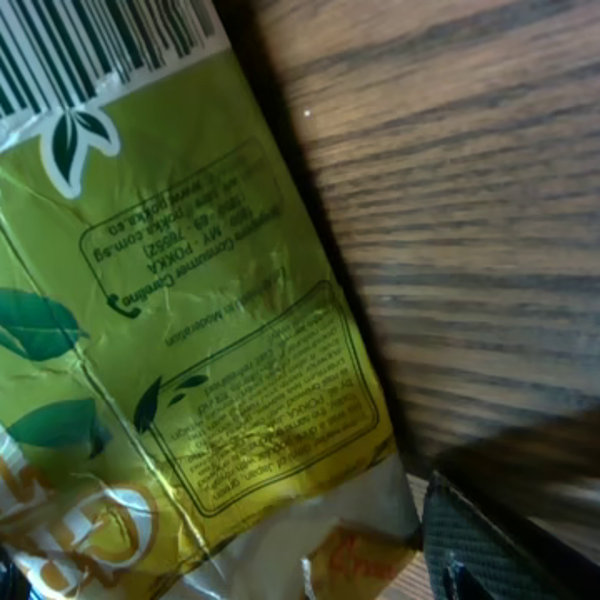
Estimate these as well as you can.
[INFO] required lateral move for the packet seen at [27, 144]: left
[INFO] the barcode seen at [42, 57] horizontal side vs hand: left
